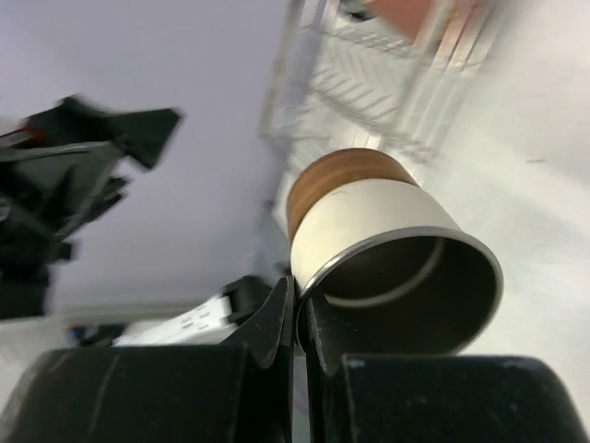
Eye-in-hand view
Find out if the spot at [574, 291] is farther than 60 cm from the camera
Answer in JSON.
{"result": false}
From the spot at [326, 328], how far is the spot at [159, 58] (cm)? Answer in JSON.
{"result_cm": 64.0}
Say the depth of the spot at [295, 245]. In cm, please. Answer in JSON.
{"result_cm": 14.8}
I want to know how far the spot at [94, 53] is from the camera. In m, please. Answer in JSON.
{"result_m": 0.559}
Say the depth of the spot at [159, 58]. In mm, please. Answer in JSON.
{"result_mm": 598}
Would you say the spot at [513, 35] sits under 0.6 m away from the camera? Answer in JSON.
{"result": true}
